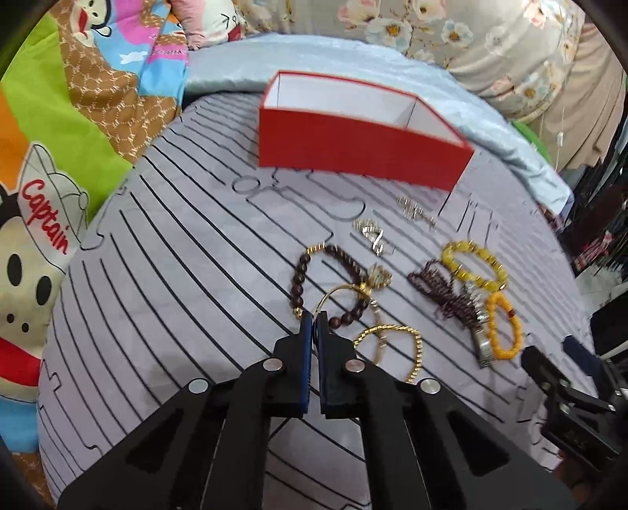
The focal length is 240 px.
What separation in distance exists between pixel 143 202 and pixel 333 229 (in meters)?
0.176

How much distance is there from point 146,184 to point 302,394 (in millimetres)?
235

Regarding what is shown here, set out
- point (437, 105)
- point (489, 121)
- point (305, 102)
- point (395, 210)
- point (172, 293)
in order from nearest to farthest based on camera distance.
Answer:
point (172, 293) < point (395, 210) < point (305, 102) < point (437, 105) < point (489, 121)

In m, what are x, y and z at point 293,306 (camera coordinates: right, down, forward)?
(-0.014, 0.034, 0.154)

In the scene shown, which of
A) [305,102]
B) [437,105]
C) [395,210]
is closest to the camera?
[395,210]

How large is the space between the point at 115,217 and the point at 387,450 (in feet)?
0.820

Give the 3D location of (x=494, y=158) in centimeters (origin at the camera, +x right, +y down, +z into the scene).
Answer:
(40.3, -21.6, 39.6)

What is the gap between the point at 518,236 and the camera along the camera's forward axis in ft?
0.793

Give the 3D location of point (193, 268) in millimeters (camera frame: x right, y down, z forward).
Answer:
(-85, 9, 156)

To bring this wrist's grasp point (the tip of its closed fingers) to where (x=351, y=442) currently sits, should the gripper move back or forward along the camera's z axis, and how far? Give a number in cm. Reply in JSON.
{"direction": "back", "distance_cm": 2.3}

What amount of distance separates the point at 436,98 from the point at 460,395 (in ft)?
2.106

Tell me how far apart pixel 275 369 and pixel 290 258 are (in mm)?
105

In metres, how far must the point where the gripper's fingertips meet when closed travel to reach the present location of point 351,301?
0.041

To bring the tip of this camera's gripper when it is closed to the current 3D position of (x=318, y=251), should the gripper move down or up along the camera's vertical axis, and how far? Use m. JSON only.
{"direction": "up", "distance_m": 0.038}

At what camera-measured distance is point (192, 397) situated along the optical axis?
5.9cm

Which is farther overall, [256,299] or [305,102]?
[305,102]

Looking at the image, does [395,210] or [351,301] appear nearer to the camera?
[351,301]

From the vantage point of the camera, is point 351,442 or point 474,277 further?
point 474,277

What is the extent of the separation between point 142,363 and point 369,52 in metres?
1.178

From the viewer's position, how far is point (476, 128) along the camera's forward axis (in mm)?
401

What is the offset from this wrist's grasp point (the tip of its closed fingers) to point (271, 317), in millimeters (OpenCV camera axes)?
(-27, 5, 17)

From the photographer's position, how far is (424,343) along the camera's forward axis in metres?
0.151

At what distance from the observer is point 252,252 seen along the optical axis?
17.2 cm

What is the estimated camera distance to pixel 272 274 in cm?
16.5

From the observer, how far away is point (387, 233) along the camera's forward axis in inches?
8.00

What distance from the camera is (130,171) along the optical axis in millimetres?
203

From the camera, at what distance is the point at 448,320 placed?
164 mm
